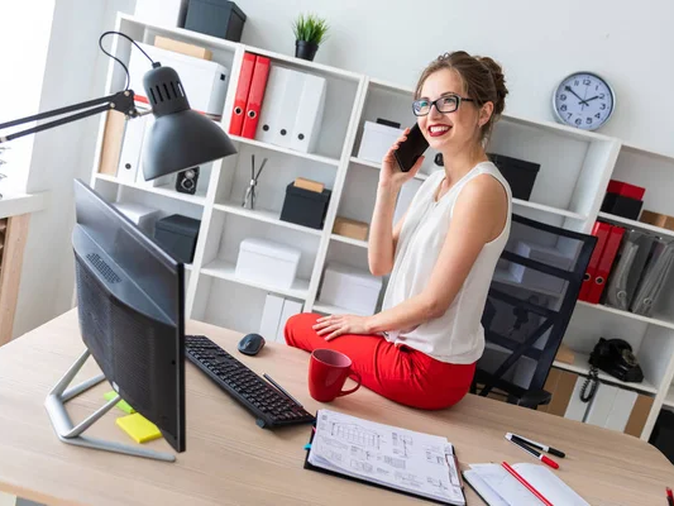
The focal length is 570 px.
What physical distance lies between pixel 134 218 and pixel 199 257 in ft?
1.18

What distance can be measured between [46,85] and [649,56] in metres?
2.81

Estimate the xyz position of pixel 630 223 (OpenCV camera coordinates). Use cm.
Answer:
(134, -14, 262)

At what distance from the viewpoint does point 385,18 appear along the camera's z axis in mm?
2791

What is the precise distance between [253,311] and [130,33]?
1.52 meters

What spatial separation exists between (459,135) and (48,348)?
1218mm

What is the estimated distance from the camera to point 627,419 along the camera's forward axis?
270 cm

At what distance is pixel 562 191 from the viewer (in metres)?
2.88

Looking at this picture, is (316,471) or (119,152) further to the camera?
(119,152)

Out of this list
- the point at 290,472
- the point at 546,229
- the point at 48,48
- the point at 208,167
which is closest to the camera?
the point at 290,472

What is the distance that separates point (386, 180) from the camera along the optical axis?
1.96 metres

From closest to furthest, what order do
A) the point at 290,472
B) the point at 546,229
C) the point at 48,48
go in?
the point at 290,472, the point at 546,229, the point at 48,48

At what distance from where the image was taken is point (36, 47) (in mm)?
2489

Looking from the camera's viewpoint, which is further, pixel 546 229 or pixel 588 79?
pixel 588 79

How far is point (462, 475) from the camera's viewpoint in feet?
3.58

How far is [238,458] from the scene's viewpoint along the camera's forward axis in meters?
0.98

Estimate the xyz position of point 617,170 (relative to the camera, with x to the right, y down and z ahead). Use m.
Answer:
(1.40, -0.41, 2.85)

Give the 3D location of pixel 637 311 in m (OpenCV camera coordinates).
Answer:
(1.41, 0.27, 2.67)

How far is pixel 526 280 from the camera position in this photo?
6.64 feet

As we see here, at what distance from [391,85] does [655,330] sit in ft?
5.87

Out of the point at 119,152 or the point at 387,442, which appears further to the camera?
the point at 119,152

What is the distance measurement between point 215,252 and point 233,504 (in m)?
2.25

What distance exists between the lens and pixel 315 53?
272 cm
